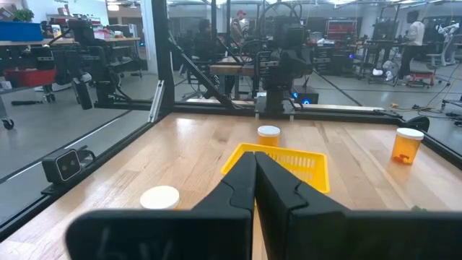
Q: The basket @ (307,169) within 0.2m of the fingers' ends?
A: no
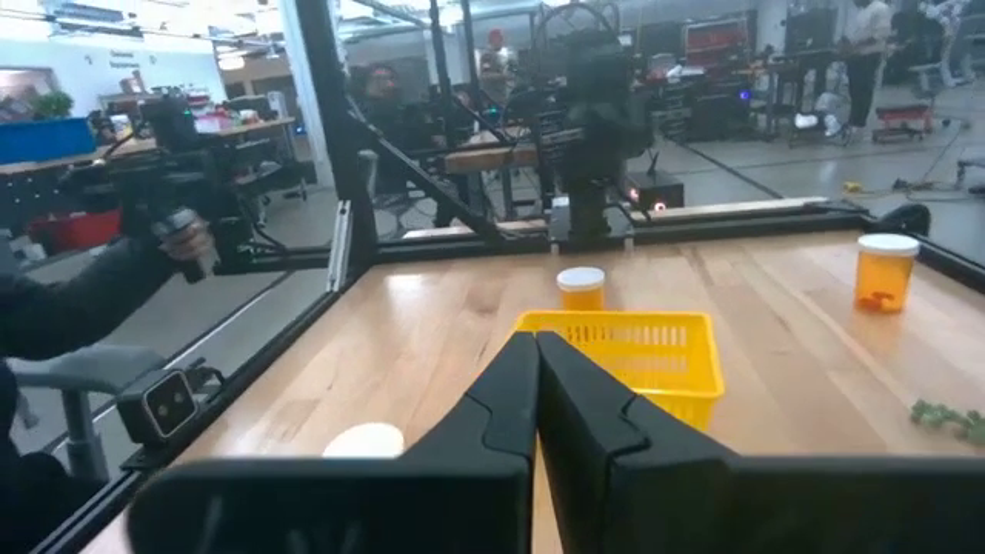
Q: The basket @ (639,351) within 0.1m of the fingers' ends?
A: no
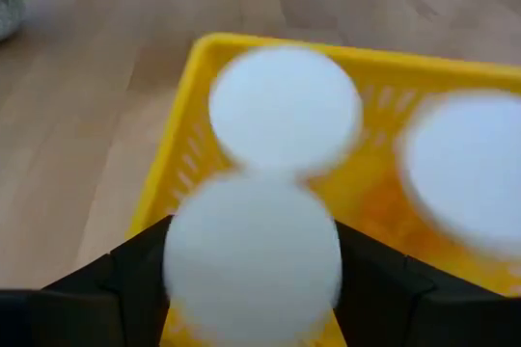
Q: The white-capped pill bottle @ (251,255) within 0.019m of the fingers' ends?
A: no
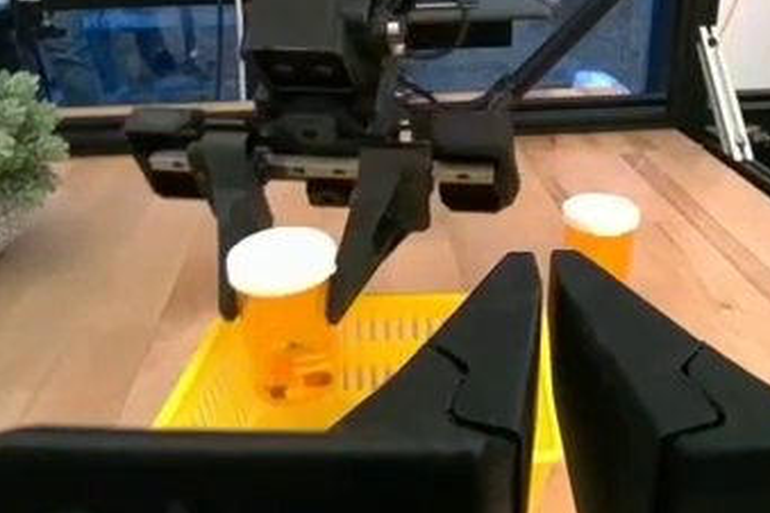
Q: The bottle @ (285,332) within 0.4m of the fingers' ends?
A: yes
